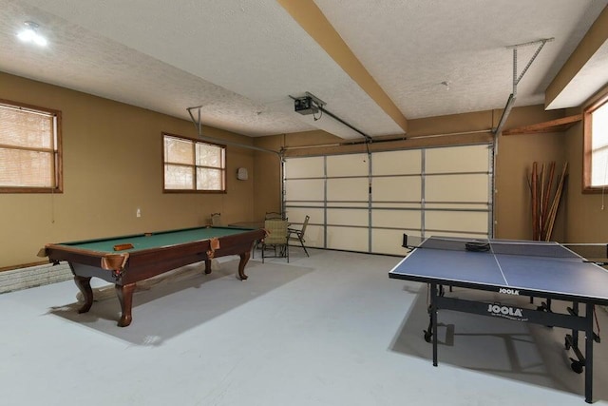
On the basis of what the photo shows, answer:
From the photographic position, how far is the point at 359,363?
2.37 metres

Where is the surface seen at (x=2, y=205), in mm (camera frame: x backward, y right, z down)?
(-4059, -4129, 39)

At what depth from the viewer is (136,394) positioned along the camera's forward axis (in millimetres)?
2004

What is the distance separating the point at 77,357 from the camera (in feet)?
8.04

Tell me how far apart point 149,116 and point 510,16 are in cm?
585

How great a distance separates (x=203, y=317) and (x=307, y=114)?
3.01 m

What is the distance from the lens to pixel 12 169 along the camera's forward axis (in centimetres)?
416

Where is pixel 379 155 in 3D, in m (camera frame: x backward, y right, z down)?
(-6.88, 1.75, -1.10)

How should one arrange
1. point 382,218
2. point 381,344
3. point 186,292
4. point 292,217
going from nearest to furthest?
point 381,344 → point 186,292 → point 382,218 → point 292,217

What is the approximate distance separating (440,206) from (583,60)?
139 inches

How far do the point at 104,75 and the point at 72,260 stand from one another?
8.64 feet

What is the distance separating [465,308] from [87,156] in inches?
226

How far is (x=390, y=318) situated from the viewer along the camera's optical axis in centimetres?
325

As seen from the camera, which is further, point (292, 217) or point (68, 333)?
point (292, 217)

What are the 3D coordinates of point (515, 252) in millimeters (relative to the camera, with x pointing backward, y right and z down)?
(-3174, 2263, 529)

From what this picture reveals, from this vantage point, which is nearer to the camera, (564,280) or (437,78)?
(564,280)

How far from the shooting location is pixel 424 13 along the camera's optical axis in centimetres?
268

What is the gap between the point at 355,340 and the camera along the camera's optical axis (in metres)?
2.74

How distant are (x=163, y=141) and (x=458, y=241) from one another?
5.72m

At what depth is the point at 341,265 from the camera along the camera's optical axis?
5.76 meters

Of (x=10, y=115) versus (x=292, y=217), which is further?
(x=292, y=217)

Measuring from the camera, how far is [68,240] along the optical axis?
475 cm

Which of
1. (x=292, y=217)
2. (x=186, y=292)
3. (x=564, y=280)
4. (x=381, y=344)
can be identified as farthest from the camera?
(x=292, y=217)
